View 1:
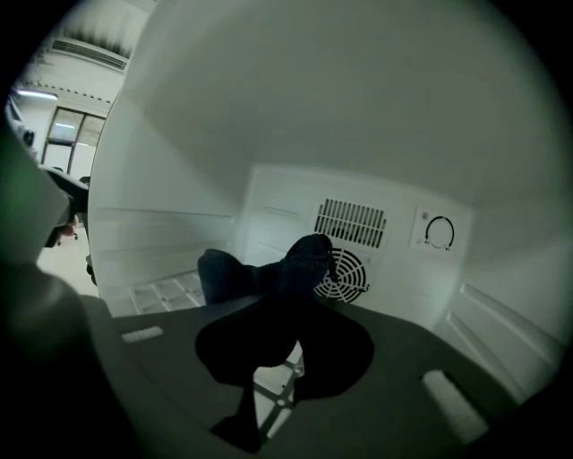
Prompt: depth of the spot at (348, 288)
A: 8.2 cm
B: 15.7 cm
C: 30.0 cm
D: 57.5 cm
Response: B

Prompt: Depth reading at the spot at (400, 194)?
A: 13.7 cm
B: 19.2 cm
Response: A

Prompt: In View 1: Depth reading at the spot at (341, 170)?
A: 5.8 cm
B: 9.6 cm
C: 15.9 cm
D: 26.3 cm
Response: C

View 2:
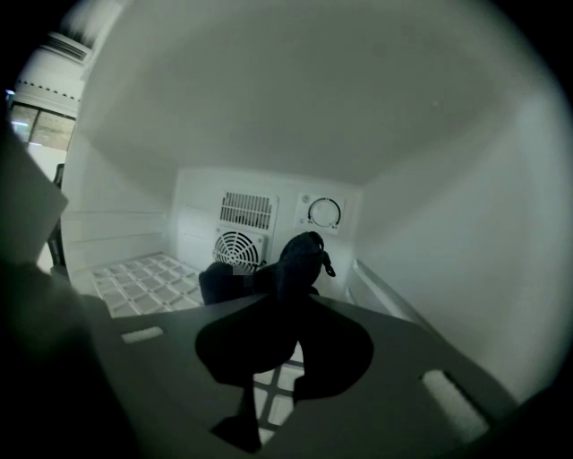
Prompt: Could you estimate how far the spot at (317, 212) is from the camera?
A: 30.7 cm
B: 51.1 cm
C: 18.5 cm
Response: C

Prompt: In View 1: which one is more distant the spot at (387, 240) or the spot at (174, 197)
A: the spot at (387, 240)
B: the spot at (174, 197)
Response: A

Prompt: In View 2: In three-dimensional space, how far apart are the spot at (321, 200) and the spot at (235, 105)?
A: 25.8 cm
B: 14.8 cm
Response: B

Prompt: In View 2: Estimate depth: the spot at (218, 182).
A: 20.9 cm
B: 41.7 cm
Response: A

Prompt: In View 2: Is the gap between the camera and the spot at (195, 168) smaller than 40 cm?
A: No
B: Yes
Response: B

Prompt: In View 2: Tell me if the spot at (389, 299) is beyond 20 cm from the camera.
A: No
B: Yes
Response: A

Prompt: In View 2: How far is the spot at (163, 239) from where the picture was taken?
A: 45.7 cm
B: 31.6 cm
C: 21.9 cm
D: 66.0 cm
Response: C

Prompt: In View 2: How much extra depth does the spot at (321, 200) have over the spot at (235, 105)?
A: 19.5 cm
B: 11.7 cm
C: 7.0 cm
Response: B

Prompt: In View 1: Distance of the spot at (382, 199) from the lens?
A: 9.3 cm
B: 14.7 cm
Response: B

